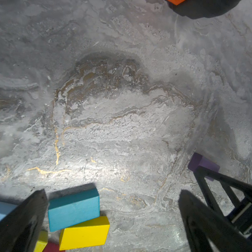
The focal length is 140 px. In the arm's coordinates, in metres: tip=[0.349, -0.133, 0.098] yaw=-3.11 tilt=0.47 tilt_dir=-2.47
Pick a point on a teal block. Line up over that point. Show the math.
Teal block: at (74, 209)
Spot straight below the gripper: (86, 150)
Gap right in the image ≈ -0.019 m
Gap up in the image ≈ -0.061 m
Image right, in the arm's axes = (cos(yaw), sin(yaw)) = (cos(-3.11), sin(-3.11)) = (-1.000, -0.032)
Image up, in the arm's axes = (-sin(yaw), cos(yaw)) = (0.032, -1.000)
Move = gap right · image right + gap up · image up = -0.019 · (-1.000, -0.032) + (-0.061) · (0.032, -1.000) = (0.017, 0.062) m
Target = tip + move = (0.349, -0.133) + (0.017, 0.062) = (0.366, -0.071) m
Length of the move = √(0.017² + 0.062²) = 0.064 m
Lined up already (within 0.02 m)? 0.064 ≥ 0.02, so no
